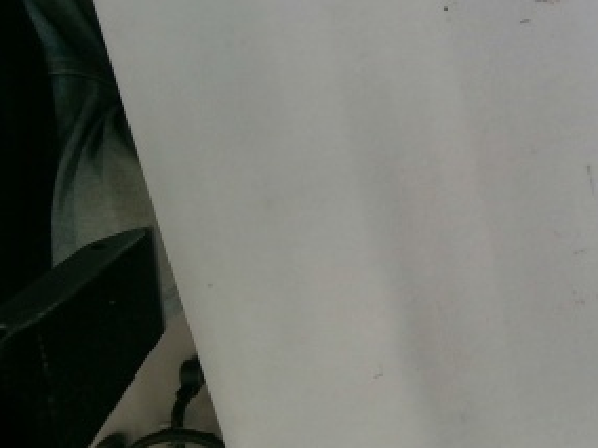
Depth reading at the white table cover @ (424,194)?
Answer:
244 mm
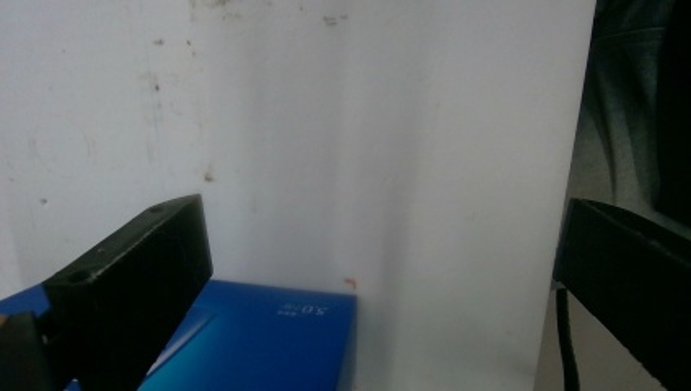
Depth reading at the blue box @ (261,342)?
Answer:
219 mm
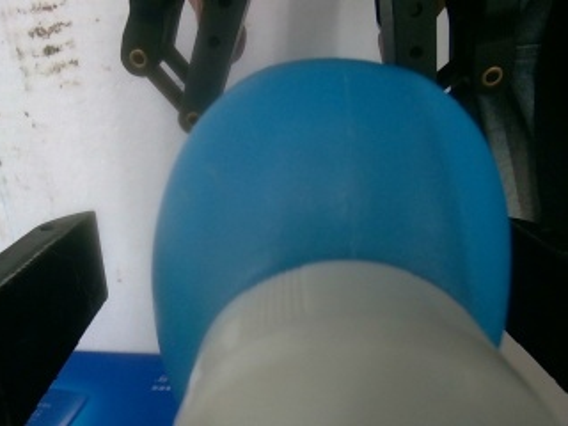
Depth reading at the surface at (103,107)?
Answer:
236 mm
